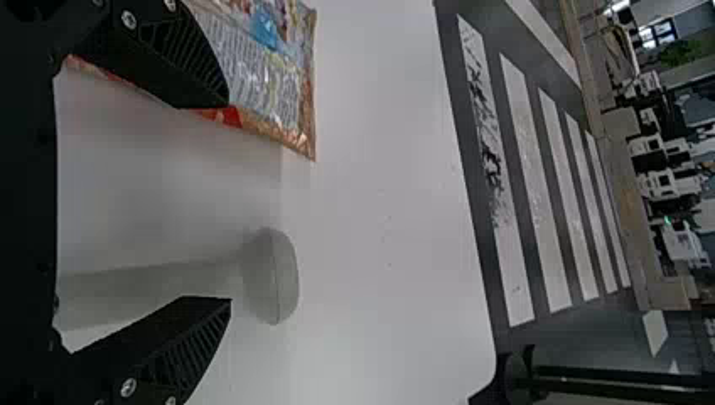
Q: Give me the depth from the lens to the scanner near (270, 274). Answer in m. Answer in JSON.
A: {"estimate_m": 0.31}
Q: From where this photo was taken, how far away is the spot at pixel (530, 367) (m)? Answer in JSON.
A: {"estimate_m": 2.29}
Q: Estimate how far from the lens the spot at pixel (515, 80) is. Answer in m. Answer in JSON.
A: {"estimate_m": 3.43}
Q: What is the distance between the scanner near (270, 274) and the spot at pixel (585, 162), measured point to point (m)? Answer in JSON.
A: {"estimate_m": 5.48}
